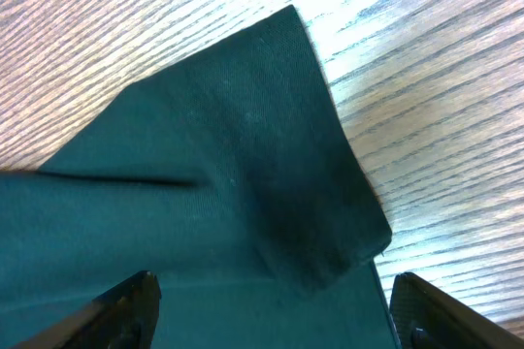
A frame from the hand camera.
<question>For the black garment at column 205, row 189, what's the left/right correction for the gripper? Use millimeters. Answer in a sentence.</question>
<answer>Measured sideways from the fingers, the position of the black garment at column 205, row 189 is 43 millimeters left.</answer>
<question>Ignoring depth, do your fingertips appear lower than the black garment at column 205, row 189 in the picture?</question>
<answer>Yes.</answer>
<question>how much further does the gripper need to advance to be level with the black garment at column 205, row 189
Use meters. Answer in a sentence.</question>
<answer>Measured along the approach axis, the fingertips are short of the black garment at column 205, row 189 by 0.098 meters.</answer>
